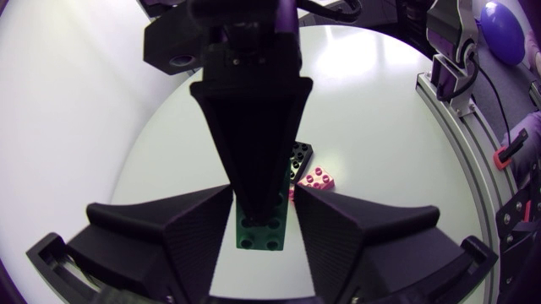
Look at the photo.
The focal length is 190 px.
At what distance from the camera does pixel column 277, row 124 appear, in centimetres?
8.3 centimetres
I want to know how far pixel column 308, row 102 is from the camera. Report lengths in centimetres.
37.2 centimetres
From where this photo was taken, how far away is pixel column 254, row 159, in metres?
0.088 metres
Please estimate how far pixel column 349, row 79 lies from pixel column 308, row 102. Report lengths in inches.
4.2 inches
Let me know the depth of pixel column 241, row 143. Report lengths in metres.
0.086 metres
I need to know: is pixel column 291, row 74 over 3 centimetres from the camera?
yes
